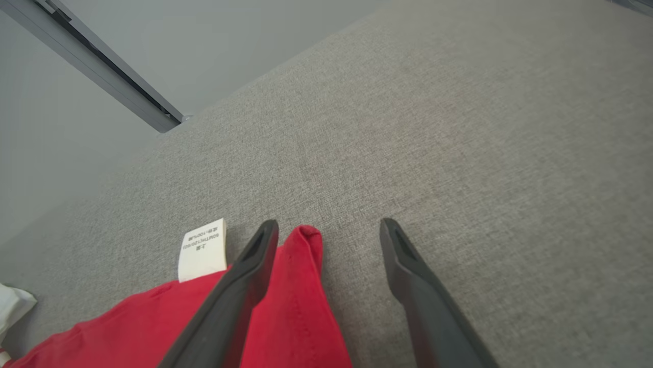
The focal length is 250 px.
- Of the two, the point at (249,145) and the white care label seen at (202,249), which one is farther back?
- the point at (249,145)
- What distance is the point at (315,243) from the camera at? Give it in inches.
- around 5 in
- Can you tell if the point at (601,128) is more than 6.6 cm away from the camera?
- yes
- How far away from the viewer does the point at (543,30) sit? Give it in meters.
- around 0.16 m
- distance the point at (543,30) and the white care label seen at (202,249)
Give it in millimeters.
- around 248 mm
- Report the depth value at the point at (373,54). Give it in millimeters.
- around 204 mm
